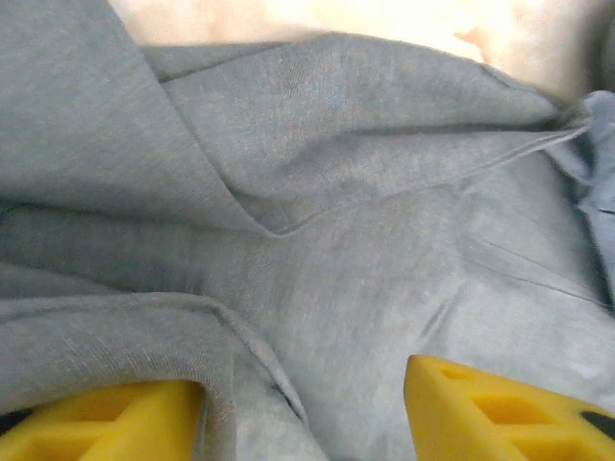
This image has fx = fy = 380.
Input: how about pixel (44, 340), is it farther than 5 centimeters from the camera
(Y/N)
Output: Y.
Input: Nearer to camera: pixel (78, 247), or pixel (290, 230)? Tell me briefly.
Output: From the camera's viewpoint, the closer of pixel (78, 247) and pixel (290, 230) is pixel (78, 247).
Input: Tell me which of pixel (30, 154) and pixel (537, 397) is more distant from the lens. Tell me briefly.
Output: Between pixel (30, 154) and pixel (537, 397), the greater distance from the camera belongs to pixel (30, 154).
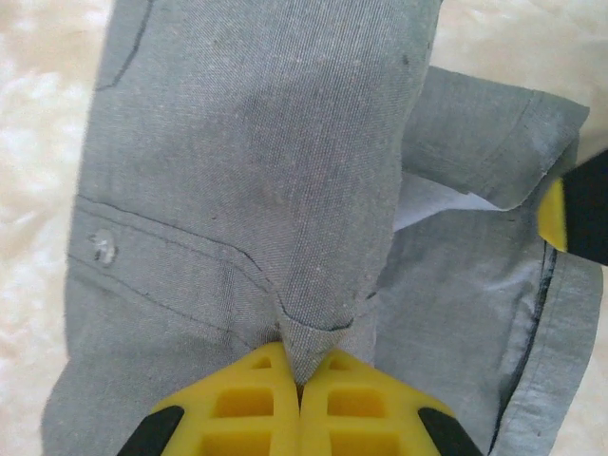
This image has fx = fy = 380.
Input: how about pixel (76, 47), is it farther than 40 centimeters from the camera
(Y/N)
Output: N.
Input: Nearer to camera: pixel (250, 407), or pixel (562, 101)? Tell me briefly.
Output: From the camera's viewpoint, the closer of pixel (250, 407) and pixel (562, 101) is pixel (250, 407).
Input: Tell me which of pixel (555, 360) and pixel (236, 379) is more distant from the lens. Tell me briefly.
Output: Between pixel (555, 360) and pixel (236, 379), the greater distance from the camera belongs to pixel (555, 360).
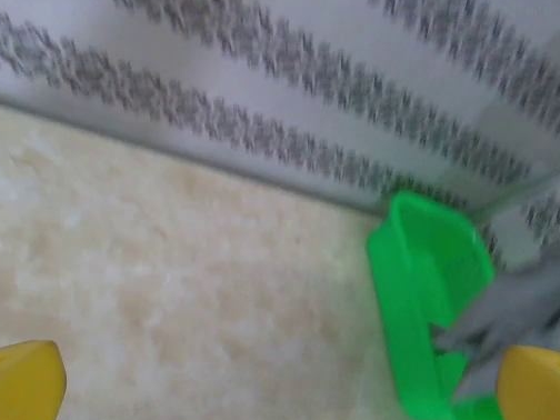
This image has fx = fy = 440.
Input: how about pixel (188, 107), is it farther than 80 centimeters from the camera
(Y/N)
Output: N.
Input: Nearer to camera: pixel (465, 89), or pixel (506, 171)? Tell me briefly.
Output: From the camera's viewpoint, the closer of pixel (465, 89) and pixel (506, 171) is pixel (465, 89).
Input: Tell me which of pixel (341, 139) and pixel (527, 171) is more distant from the lens. Tell me briefly.
Output: Between pixel (341, 139) and pixel (527, 171), the greater distance from the camera belongs to pixel (527, 171).
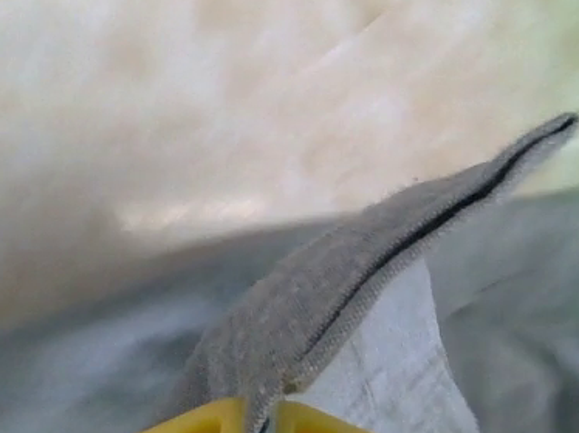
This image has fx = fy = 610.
Input: how about pixel (22, 361), is it farther than 35 centimeters from the camera
(Y/N)
Output: N.
Input: Nearer to camera: pixel (565, 291), or pixel (226, 415)? Tell me briefly.
Output: From the camera's viewpoint, the closer of pixel (565, 291) and pixel (226, 415) is pixel (226, 415).
Input: Tell me which of pixel (99, 143) and pixel (542, 376) is more distant from the lens. Tell me briefly.
Output: Between pixel (99, 143) and pixel (542, 376), the greater distance from the camera belongs to pixel (542, 376).
